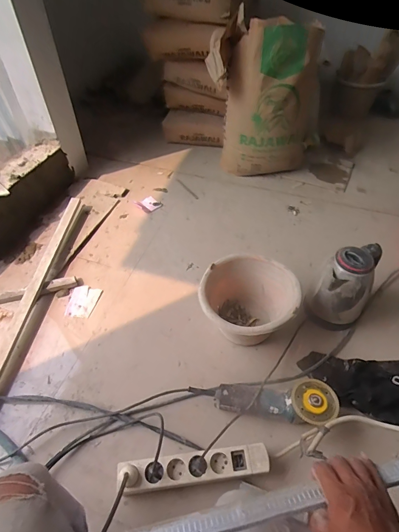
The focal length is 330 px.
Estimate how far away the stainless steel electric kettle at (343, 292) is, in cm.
88.0
